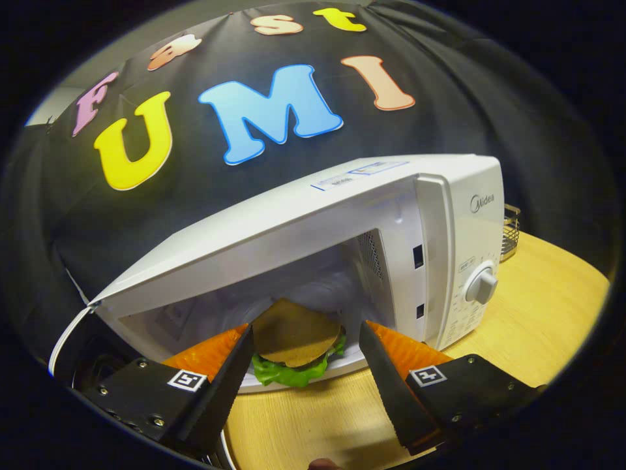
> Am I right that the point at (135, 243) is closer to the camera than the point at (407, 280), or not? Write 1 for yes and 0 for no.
0
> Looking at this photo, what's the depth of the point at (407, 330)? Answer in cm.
About 17.8 cm.
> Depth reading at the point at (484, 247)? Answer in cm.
About 12.5 cm.
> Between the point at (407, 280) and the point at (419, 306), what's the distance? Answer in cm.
About 4.4 cm.
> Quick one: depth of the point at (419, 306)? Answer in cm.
About 16.8 cm.
